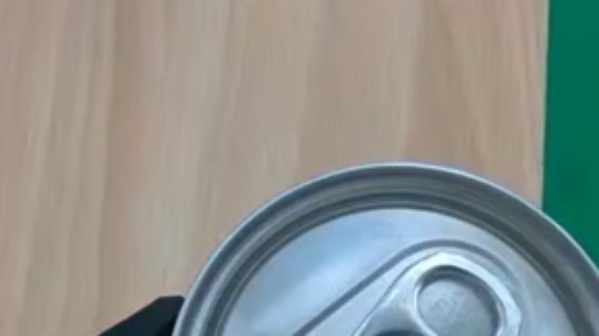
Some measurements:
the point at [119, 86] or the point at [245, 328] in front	The point at [245, 328]
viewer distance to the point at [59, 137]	8.8 in
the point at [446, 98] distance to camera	9.0 in
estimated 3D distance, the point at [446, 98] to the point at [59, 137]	5.1 in
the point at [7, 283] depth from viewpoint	8.2 in
